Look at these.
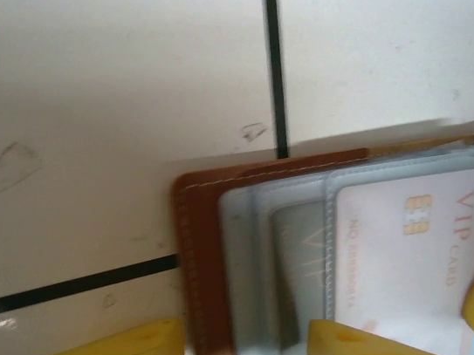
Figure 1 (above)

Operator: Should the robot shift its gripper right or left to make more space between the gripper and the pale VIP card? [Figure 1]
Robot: left
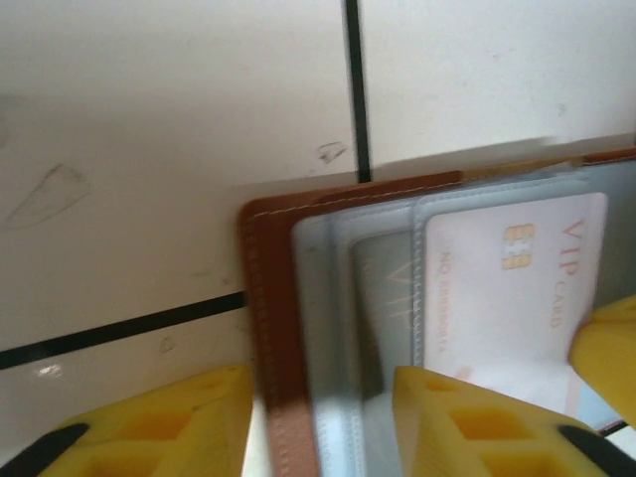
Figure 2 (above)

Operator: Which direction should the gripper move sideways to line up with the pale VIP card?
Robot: right
